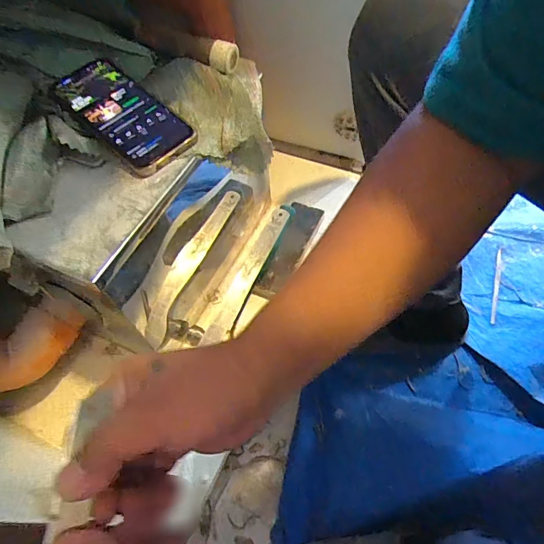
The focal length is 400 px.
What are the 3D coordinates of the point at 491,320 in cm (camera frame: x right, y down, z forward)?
(37.5, 8.3, 69.1)

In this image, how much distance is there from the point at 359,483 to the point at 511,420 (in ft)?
0.798

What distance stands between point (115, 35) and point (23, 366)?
0.414 meters

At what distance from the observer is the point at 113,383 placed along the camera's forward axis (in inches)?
9.13

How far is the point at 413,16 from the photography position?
38.3 cm

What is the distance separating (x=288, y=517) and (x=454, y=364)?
0.341m

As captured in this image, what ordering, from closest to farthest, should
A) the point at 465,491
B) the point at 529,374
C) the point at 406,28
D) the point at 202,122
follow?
1. the point at 406,28
2. the point at 202,122
3. the point at 465,491
4. the point at 529,374

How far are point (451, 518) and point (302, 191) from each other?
0.526 metres

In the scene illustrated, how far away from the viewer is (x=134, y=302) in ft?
1.840

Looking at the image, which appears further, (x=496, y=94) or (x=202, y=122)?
(x=202, y=122)

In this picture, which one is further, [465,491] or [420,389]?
[420,389]

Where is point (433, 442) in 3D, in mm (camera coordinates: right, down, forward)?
(229, 242, 573)

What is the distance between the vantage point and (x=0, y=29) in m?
0.440

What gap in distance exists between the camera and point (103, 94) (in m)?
0.456

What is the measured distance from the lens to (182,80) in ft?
1.561

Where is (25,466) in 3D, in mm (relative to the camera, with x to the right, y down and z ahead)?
(-303, 238, 496)

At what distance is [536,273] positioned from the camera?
73.7 centimetres

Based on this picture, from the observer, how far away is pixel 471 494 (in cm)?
53.1

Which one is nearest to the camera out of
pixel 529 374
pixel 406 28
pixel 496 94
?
pixel 496 94

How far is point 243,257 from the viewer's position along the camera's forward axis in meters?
0.643

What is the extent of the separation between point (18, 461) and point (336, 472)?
0.412 metres

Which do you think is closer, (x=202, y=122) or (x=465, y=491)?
(x=202, y=122)

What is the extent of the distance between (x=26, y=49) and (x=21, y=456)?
0.480 m
